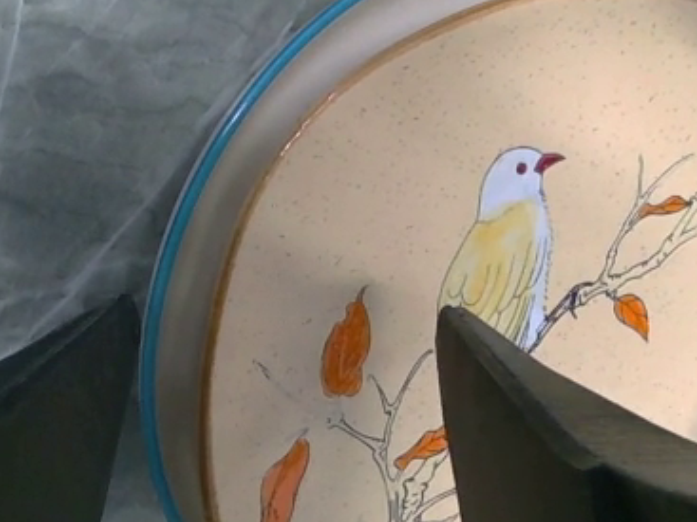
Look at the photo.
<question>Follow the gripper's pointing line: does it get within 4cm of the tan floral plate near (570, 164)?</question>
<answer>no</answer>
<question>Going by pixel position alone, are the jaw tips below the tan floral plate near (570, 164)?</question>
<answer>yes</answer>
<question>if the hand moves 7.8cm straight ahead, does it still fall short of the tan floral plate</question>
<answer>no</answer>
